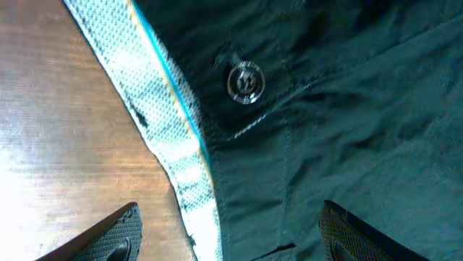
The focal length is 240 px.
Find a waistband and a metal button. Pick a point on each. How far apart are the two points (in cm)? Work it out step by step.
Waistband: pixel (170, 124), depth ~ 10.3 cm
Metal button: pixel (246, 80), depth ~ 10.1 cm
Difference across the image ~ 3.8 cm
Depth difference = 10.3 - 10.1 = 0.2 cm
Total distance = sqrt(difference across the image**2 + depth difference**2) = sqrt(3.8**2 + 0.2**2) = 3.8 cm
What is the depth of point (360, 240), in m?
0.067
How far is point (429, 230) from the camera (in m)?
0.198
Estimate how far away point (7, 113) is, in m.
0.085
